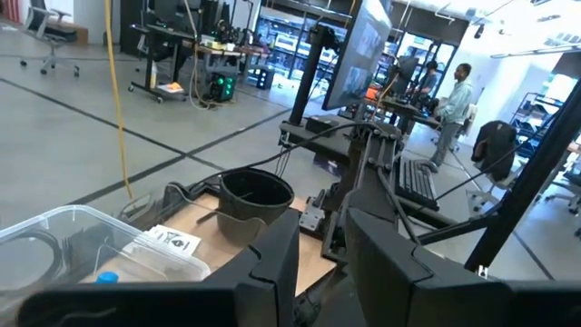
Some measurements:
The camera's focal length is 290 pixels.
Operator: Which one's further back, the point at (72, 87) or the point at (438, 194)?
A: the point at (72, 87)
B: the point at (438, 194)
Robot: A
Operator: What distance is the point at (501, 111) from the camera at?
A: 4632.1 centimeters
B: 494.0 centimeters
C: 2196.7 centimeters
D: 1041.7 centimeters
Robot: B
Operator: Which object, the point at (265, 134) or the point at (243, 237), has more distance to the camera?
A: the point at (265, 134)
B: the point at (243, 237)
Robot: A
